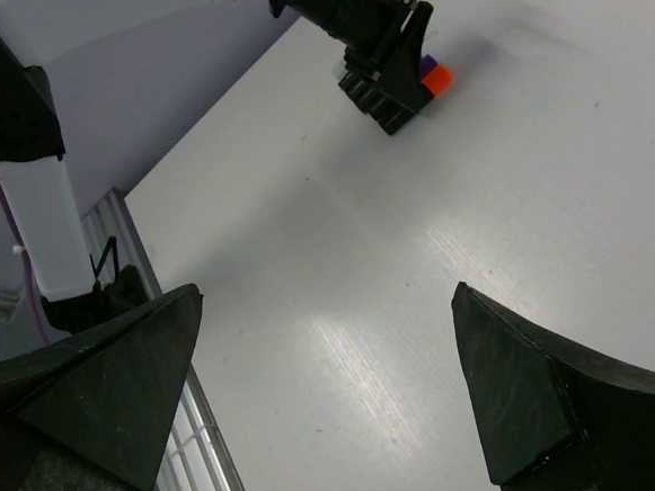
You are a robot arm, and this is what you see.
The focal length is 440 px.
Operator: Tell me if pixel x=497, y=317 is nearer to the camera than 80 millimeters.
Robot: No.
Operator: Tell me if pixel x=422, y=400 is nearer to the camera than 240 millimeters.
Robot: No.
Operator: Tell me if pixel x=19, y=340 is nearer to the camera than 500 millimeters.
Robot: No.
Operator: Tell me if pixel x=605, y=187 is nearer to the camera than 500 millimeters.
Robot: Yes.
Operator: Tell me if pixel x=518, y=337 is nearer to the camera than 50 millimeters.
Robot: No.
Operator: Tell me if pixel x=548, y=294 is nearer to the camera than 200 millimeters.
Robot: No.
